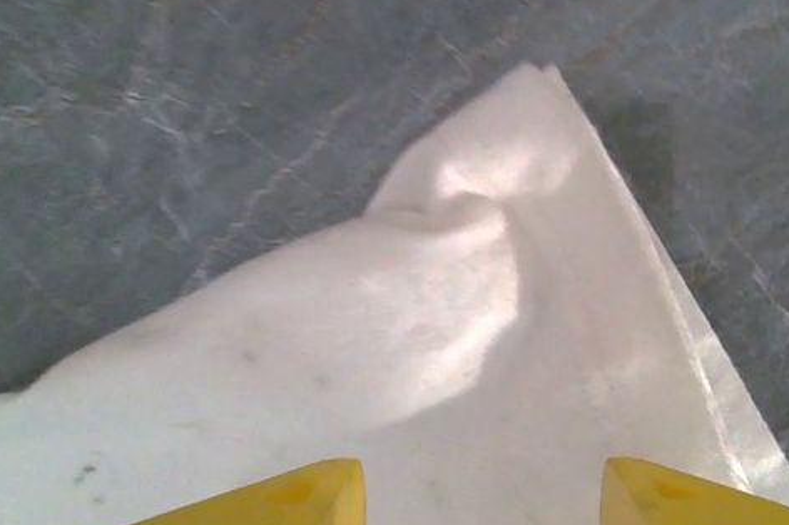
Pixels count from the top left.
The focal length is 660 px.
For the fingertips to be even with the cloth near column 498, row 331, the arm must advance 49mm.
